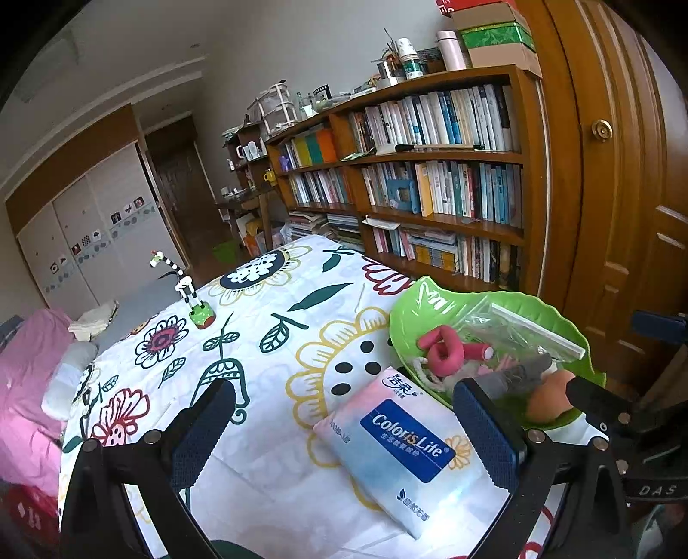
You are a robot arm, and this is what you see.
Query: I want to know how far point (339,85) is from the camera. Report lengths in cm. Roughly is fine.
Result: Estimated at 99 centimeters.
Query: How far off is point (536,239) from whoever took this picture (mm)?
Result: It's about 657 millimeters away.
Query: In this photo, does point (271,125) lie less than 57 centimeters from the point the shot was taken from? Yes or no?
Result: No.
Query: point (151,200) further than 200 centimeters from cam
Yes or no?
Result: Yes.
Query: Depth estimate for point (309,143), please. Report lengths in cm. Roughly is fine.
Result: That's 133 centimeters.
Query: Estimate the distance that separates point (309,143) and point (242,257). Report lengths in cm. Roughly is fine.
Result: Best guess: 177 centimeters.
